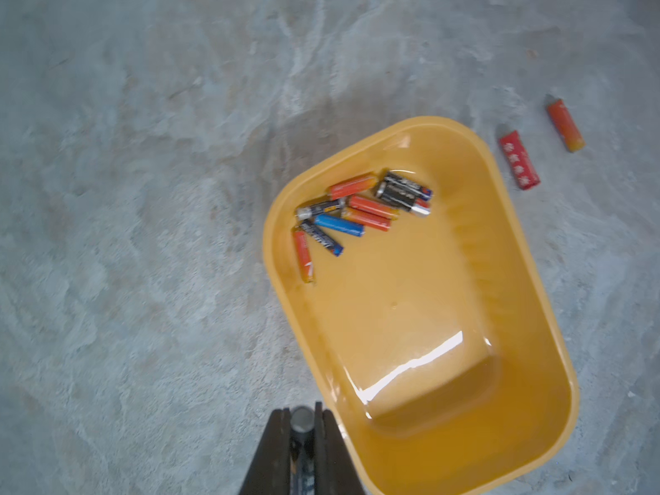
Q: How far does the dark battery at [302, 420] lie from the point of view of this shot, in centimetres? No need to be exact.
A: Roughly 8 centimetres.
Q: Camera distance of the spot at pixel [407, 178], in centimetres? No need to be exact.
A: Around 25 centimetres.
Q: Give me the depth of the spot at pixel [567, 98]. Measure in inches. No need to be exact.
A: Somewhere near 10 inches.
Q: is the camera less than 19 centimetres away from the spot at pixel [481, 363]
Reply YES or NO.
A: NO
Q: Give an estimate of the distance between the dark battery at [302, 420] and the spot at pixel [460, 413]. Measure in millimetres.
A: It's about 236 millimetres.
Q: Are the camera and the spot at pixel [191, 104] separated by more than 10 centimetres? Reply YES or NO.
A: YES
